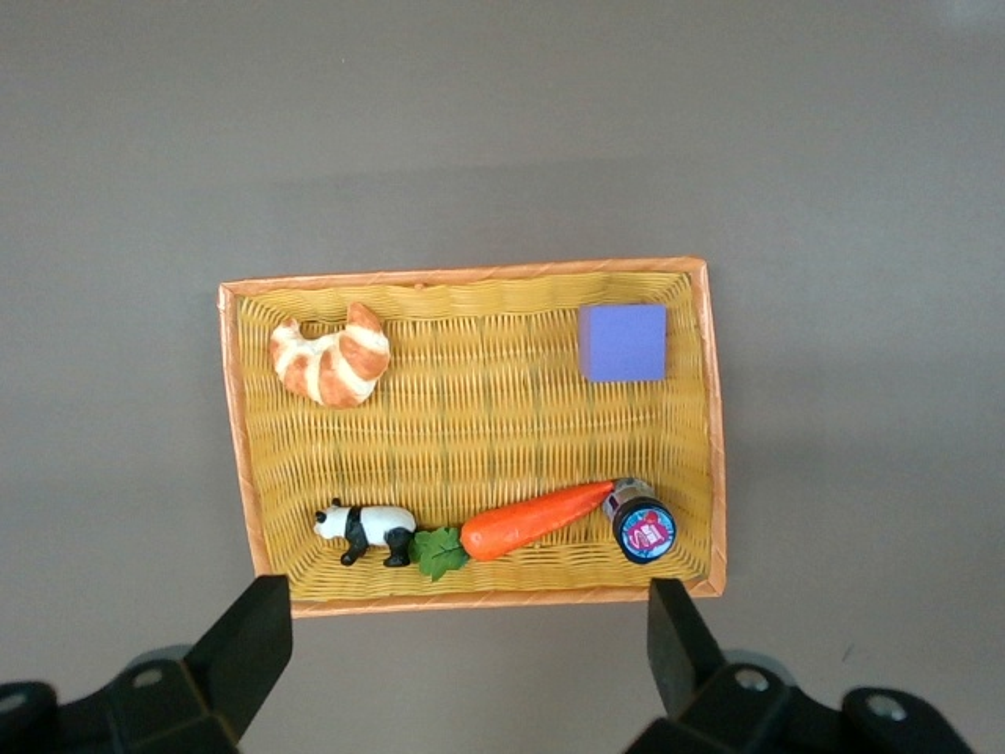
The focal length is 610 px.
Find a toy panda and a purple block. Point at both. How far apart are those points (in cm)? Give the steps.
Toy panda: at (374, 525), depth ≈ 53.3 cm
Purple block: at (622, 338), depth ≈ 48.6 cm
Gap across the image ≈ 26.3 cm
Depth gap = 53.3 - 48.6 = 4.7 cm
Straight-line distance = √(gap across the image² + depth gap²) = √(26.3² + 4.7²) = 26.7 cm
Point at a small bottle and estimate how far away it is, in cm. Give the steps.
Location: (644, 525)
Edges: (614, 532), (663, 505)
Apparent span = √((663 - 614)² + (532 - 505)²) = 56 px
Actual span ≈ 4.4 cm
Depth = focal length · actual span / apparent span = 610 · 4.4 / 56 = 47.9 cm
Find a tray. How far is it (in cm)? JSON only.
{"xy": [482, 417], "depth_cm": 55.5}
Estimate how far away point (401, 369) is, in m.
0.551
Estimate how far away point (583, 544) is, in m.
0.560
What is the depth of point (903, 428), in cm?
56.3
